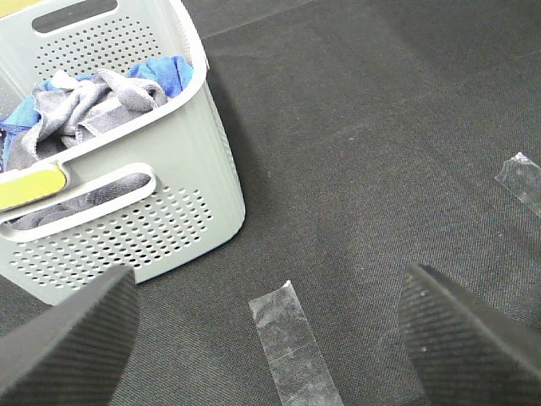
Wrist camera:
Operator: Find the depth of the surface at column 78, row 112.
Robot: The depth is 43.4 centimetres.
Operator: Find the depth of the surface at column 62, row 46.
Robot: The depth is 58.0 centimetres.
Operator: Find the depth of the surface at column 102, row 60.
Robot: The depth is 60.9 centimetres.
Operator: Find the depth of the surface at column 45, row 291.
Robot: The depth is 38.9 centimetres.
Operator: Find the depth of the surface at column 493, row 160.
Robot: The depth is 44.5 centimetres.
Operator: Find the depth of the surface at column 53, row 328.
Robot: The depth is 8.2 centimetres.
